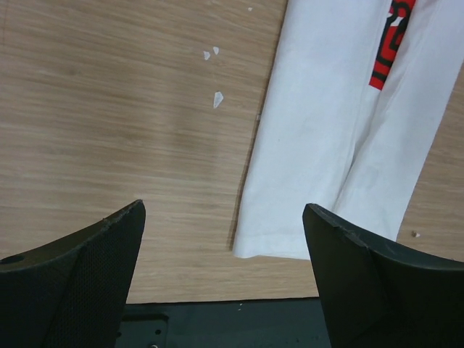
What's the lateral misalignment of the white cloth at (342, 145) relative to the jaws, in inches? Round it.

5 inches to the right.

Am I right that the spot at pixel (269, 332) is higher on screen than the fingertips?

No.

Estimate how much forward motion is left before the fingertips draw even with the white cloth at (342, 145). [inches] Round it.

6 inches.

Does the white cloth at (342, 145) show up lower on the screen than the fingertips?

No.

